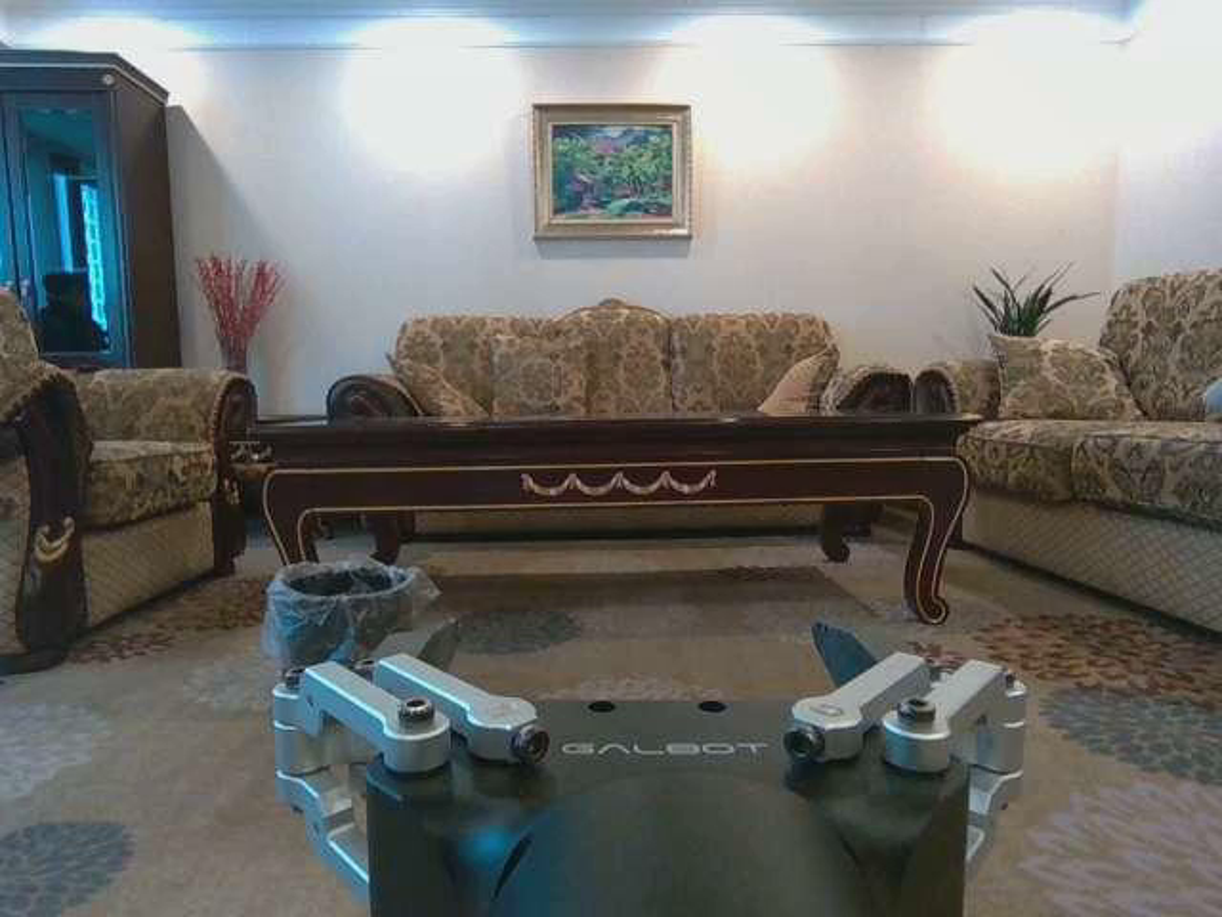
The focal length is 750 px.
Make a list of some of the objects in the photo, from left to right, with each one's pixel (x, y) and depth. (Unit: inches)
dark wood cabinet: [86, 247], 131.8 in
patterned sofa: [119, 490], 70.1 in
beige patterned cushion: [121, 404], 90.4 in
beige patterned cushion: [126, 482], 70.8 in
red branch decoration: [237, 298], 141.2 in
beige patterned cushion: [426, 386], 119.1 in
beige patterned cushion: [459, 348], 136.5 in
beige patterned cushion: [531, 377], 130.7 in
framed painting: [602, 170], 146.2 in
beige patterned cushion: [627, 346], 138.0 in
patterned sofa: [640, 360], 137.9 in
beige patterned cushion: [720, 362], 136.4 in
beige patterned cushion: [795, 392], 124.4 in
beige patterned cushion: [875, 386], 114.1 in
green potted plant: [1011, 310], 141.2 in
beige patterned cushion: [1033, 459], 82.2 in
beige patterned cushion: [1039, 379], 96.1 in
patterned sofa: [1129, 509], 70.9 in
beige patterned cushion: [1165, 333], 95.0 in
beige patterned cushion: [1171, 469], 63.4 in

